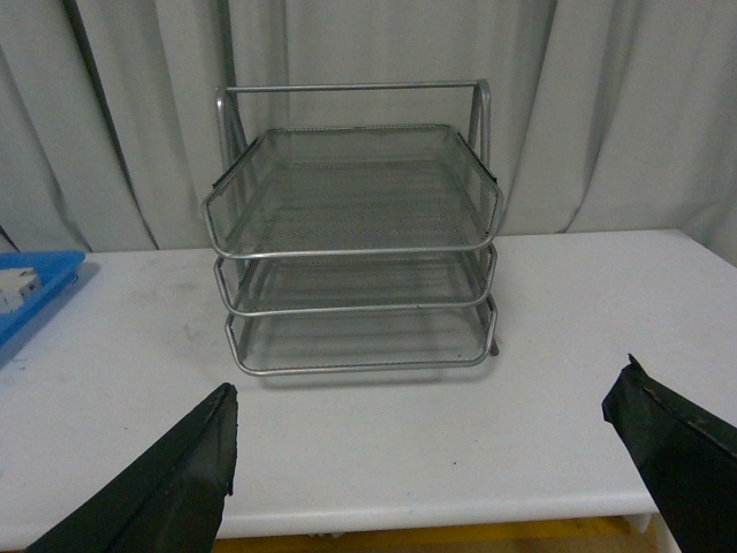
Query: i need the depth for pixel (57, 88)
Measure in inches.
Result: Approx. 23.4in.
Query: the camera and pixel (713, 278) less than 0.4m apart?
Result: No.
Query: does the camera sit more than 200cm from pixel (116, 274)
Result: No.
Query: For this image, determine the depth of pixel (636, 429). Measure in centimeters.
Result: Approx. 9.2cm.
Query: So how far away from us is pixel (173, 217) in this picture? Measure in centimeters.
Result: Approx. 71.3cm.
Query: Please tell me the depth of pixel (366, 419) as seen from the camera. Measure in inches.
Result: Approx. 17.2in.
